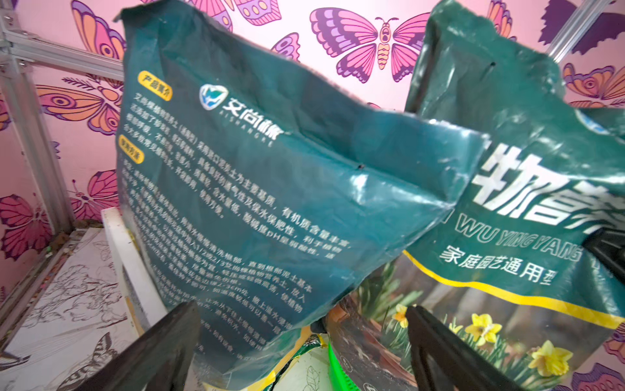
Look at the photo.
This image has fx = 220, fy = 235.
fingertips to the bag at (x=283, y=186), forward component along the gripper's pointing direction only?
3.2 centimetres
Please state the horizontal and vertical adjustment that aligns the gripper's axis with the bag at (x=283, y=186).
0.9 centimetres left, then 4.3 centimetres up
